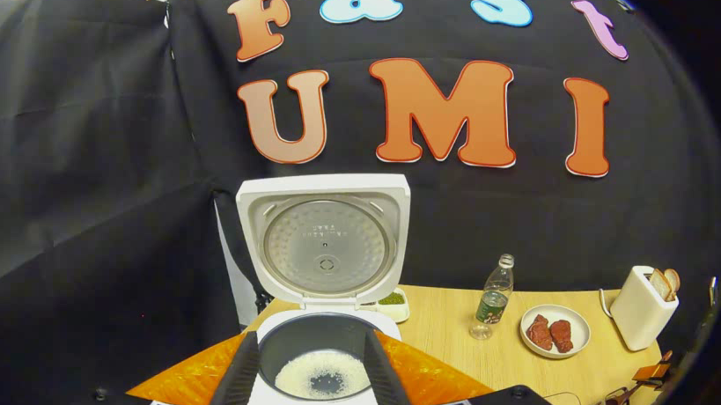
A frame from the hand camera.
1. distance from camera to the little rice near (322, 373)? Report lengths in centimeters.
40.4 centimetres
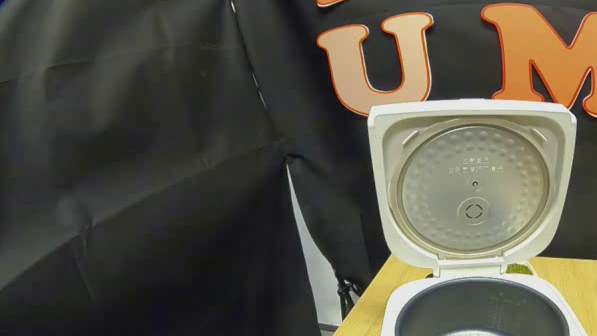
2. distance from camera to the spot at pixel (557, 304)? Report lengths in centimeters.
24.6 centimetres
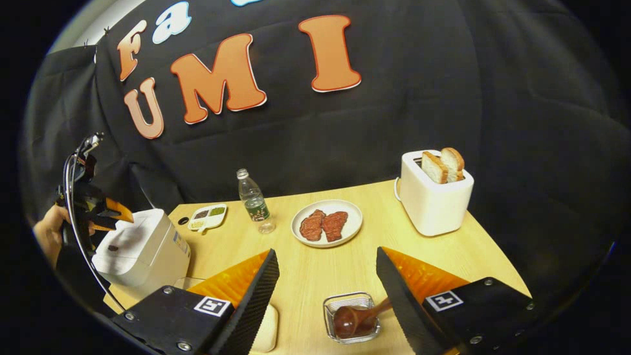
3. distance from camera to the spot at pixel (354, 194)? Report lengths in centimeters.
67.7 centimetres
